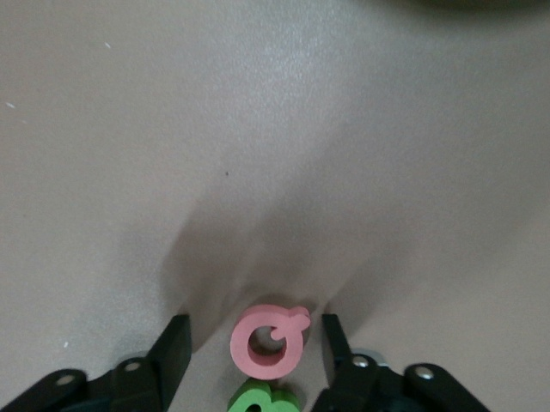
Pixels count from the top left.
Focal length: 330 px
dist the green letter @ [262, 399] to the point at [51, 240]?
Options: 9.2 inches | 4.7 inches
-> 4.7 inches
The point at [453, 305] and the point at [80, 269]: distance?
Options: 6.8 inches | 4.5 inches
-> 6.8 inches
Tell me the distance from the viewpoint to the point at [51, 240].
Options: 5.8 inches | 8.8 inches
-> 5.8 inches
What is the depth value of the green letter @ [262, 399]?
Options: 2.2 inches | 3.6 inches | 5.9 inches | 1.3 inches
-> 5.9 inches
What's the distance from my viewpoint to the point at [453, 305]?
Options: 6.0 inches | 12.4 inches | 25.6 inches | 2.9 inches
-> 6.0 inches
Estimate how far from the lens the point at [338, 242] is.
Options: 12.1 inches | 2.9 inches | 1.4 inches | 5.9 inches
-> 5.9 inches
